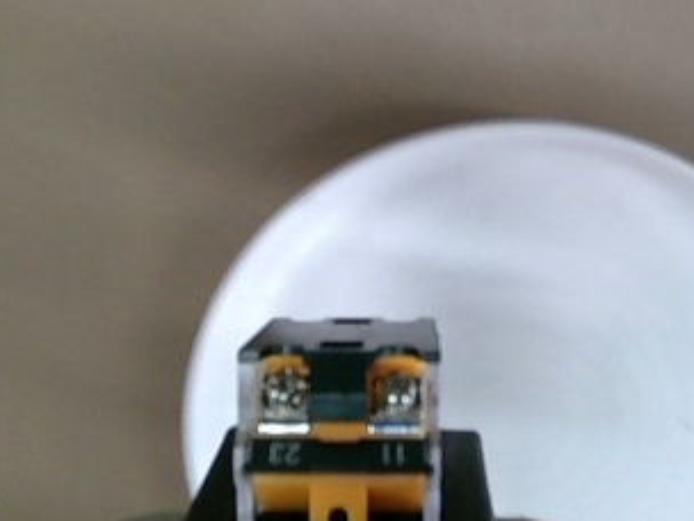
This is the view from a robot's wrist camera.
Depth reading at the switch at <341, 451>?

4.9 inches

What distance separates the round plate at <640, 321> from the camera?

9.7 inches

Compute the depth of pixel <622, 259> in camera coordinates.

9.5 inches

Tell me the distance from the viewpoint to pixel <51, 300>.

11.0 inches

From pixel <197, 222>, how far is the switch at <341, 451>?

6.0 inches

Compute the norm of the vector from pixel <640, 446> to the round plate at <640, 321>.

1.5 inches

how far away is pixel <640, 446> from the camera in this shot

10.2 inches

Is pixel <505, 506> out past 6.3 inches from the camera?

yes

